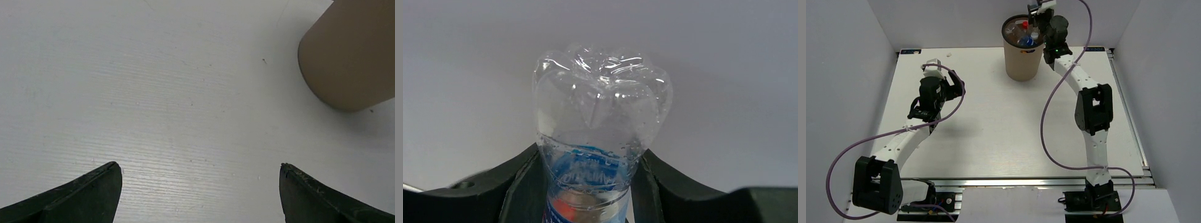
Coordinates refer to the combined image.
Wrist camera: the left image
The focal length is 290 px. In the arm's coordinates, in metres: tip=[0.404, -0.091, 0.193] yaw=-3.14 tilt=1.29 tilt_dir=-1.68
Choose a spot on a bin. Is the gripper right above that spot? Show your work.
Bin: pixel (378, 32)
Spot straight below the gripper: (146, 209)
Offset right in the picture ≈ 0.218 m
Offset up in the picture ≈ 0.187 m
Picture right, in the arm's axes = (cos(yaw), sin(yaw)) = (cos(-3.14), sin(-3.14)) = (-1.000, -0.002)
Picture up, in the arm's axes = (-sin(yaw), cos(yaw)) = (0.002, -1.000)
Move = offset right × picture right + offset up × picture up = 0.218 × (-1.000, -0.002) + 0.187 × (0.002, -1.000) = (-0.218, -0.187) m
New position = tip + move = (0.404, -0.091) + (-0.218, -0.187) = (0.186, -0.278) m
Distance to move = √((-0.218)² + (-0.187)²) = 0.287 m
Lined up (within 0.02 m)? 0.287 ≥ 0.02, so no
